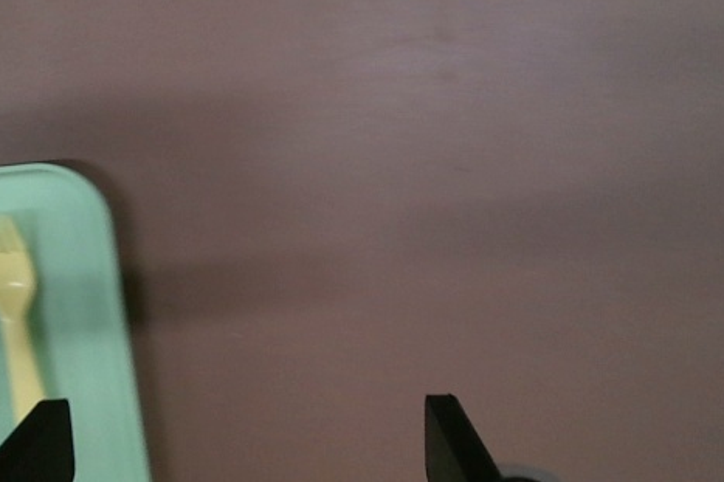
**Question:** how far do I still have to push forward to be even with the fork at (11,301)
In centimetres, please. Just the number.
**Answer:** 16

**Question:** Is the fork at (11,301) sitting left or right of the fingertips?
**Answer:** left

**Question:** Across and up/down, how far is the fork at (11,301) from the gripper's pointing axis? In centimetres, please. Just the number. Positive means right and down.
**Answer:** (-14, 2)

